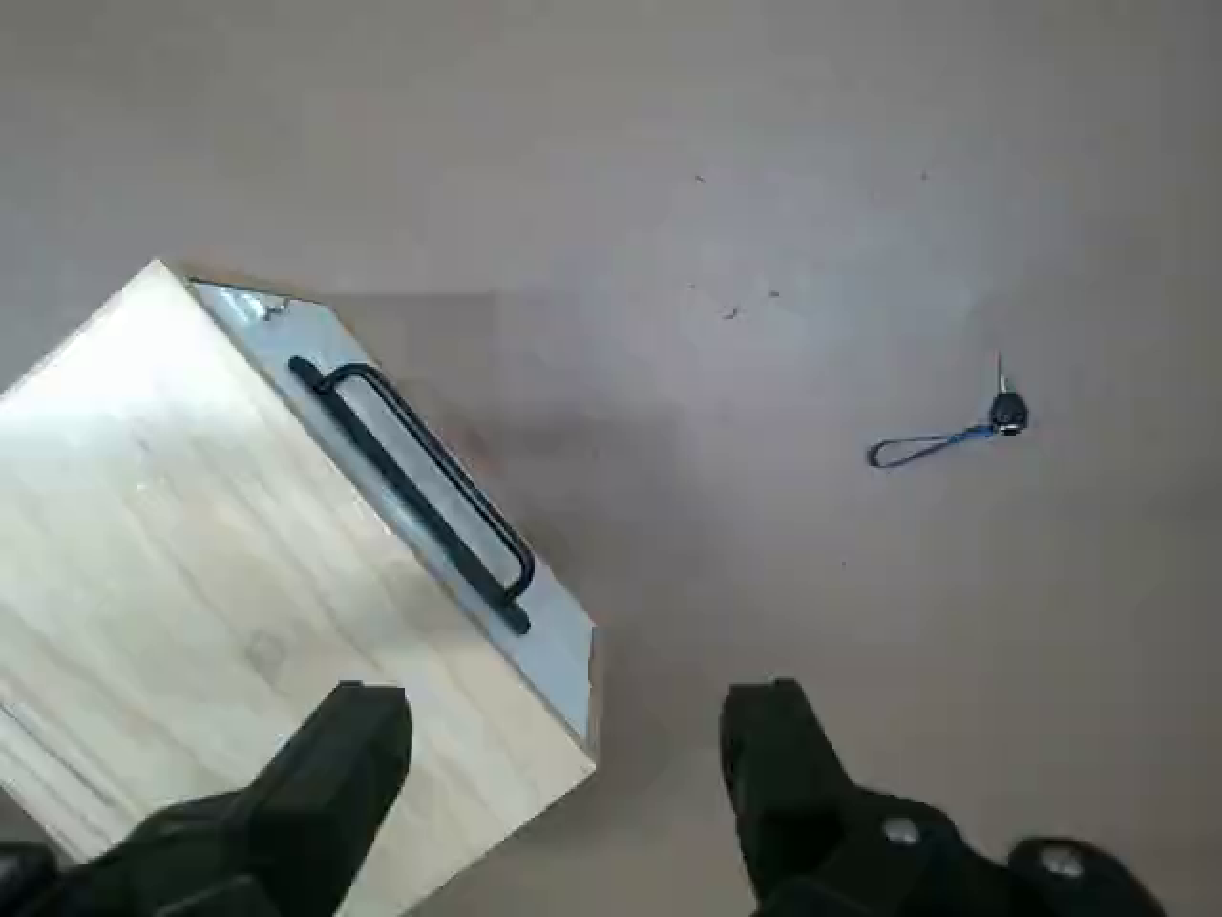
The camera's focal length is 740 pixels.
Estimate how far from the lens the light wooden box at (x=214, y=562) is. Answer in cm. The light wooden box at (x=214, y=562) lies at roughly 37.9 centimeters from the camera.
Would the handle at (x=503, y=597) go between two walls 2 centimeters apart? No
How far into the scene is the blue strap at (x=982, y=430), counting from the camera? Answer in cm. The blue strap at (x=982, y=430) has a depth from the camera of 58.1 centimeters.
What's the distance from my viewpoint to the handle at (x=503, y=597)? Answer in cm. The depth at the handle at (x=503, y=597) is 42.5 centimeters.
